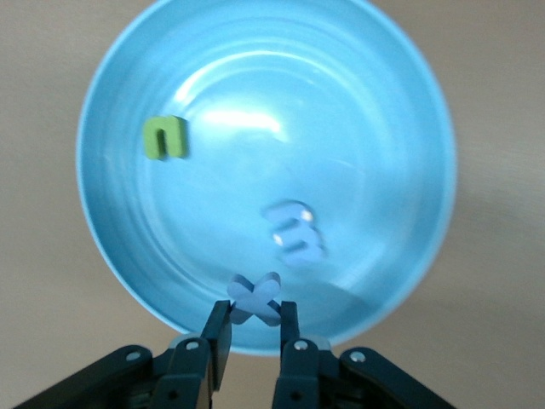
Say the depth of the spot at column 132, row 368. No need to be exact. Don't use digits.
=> One hundred three millimetres.
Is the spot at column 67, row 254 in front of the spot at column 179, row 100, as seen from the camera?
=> Nope.
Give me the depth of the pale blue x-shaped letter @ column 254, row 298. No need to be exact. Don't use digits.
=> One hundred fifty millimetres.
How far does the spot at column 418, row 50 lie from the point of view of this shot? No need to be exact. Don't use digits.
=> One hundred seventy-one millimetres.
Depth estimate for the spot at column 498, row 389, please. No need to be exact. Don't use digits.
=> Two hundred one millimetres.
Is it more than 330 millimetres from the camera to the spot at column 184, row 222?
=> Nope.
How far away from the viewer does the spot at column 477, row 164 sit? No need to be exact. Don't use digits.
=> One hundred seventy-eight millimetres.
